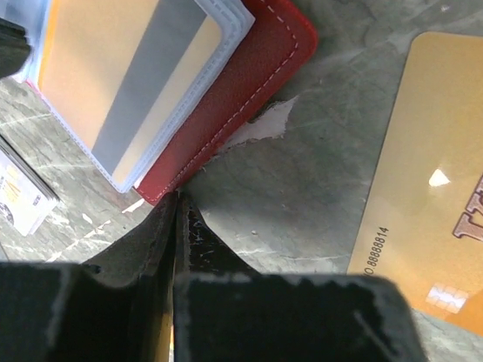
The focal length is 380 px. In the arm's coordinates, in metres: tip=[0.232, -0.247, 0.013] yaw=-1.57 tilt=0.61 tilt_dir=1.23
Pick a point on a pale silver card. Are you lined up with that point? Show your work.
Pale silver card: at (13, 183)
Where the gripper would land, going straight down: (184, 196)
Gap right in the image ≈ -0.123 m
Gap up in the image ≈ -0.052 m, after correcting for the viewing angle (in raw pixels, the point is above the landing spot)
Image right, in the arm's axes = (cos(yaw), sin(yaw)) = (cos(-1.57), sin(-1.57)) = (0.001, -1.000)
Image up, in the arm's axes = (-sin(yaw), cos(yaw)) = (1.000, 0.001)
Move = gap right * image right + gap up * image up = -0.123 * (0.001, -1.000) + (-0.052) * (1.000, 0.001) = (-0.052, 0.123) m
Target = tip + move = (0.232, -0.247) + (-0.052, 0.123) = (0.180, -0.124) m
Distance to move = sqrt((-0.052)^2 + 0.123^2) = 0.134 m
Lined up (within 0.02 m)? 0.134 >= 0.02, so no
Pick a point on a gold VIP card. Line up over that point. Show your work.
Gold VIP card: at (474, 199)
Where the gripper would land, going straight down: (184, 196)
Gap right in the image ≈ 0.084 m
Gap up in the image ≈ 0.046 m
Image right, in the arm's axes = (cos(yaw), sin(yaw)) = (cos(-1.57), sin(-1.57)) = (0.001, -1.000)
Image up, in the arm's axes = (-sin(yaw), cos(yaw)) = (1.000, 0.001)
Move = gap right * image right + gap up * image up = 0.084 * (0.001, -1.000) + 0.046 * (1.000, 0.001) = (0.046, -0.084) m
Target = tip + move = (0.232, -0.247) + (0.046, -0.084) = (0.278, -0.331) m
Distance to move = sqrt(0.046^2 + (-0.084)^2) = 0.096 m
Lined up already (within 0.02 m)? 0.096 >= 0.02, so no
